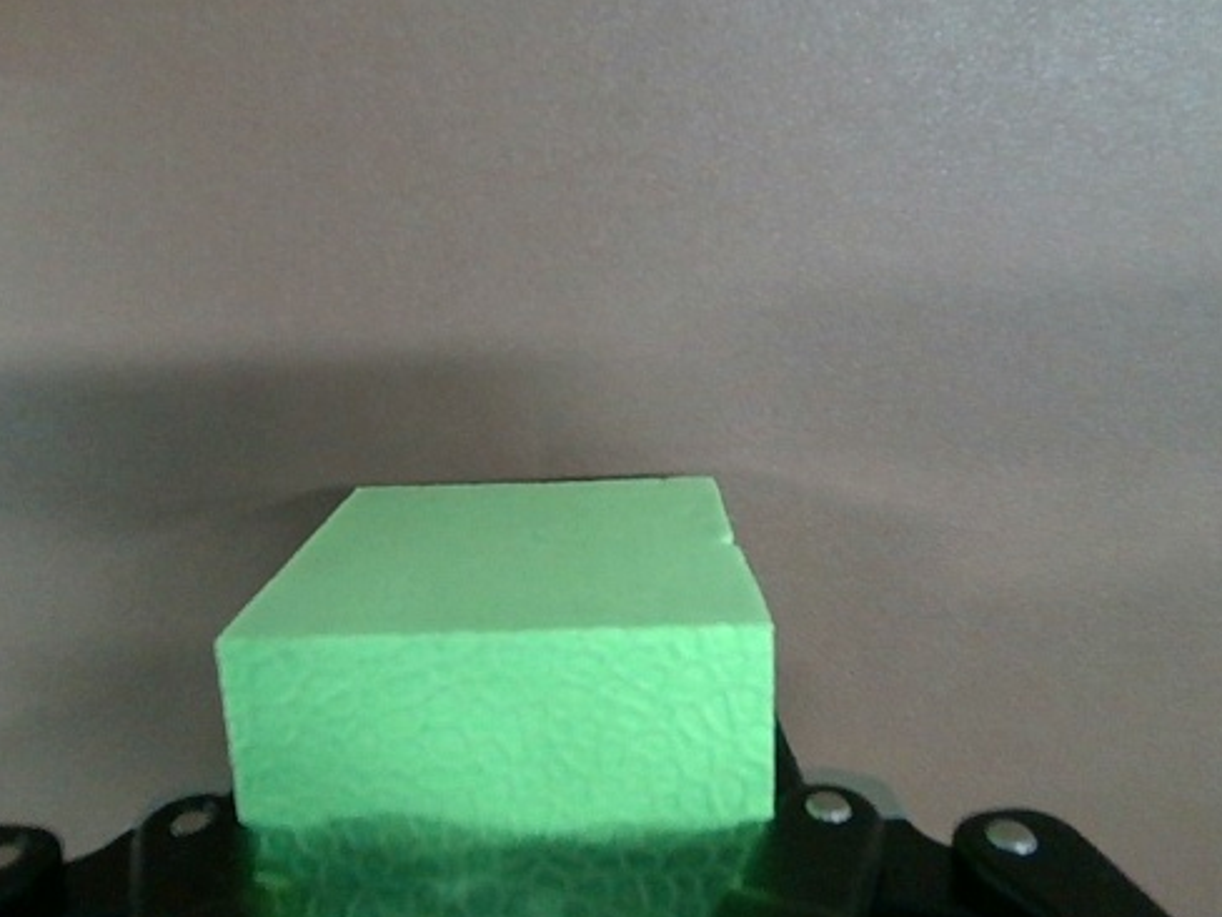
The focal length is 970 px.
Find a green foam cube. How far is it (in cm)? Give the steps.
Location: (477, 657)
Edge pixels: (221, 669), (772, 652)
Size in pixels = sqrt((772 - 221)^2 + (669 - 652)^2) = 551 px
Physical size: about 6.1 cm
Distance = focal length * physical size / size in pixels = 970 * 6.1 / 551 = 10.7 cm
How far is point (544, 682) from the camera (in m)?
0.107
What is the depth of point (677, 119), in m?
0.168
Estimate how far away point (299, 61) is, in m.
0.168
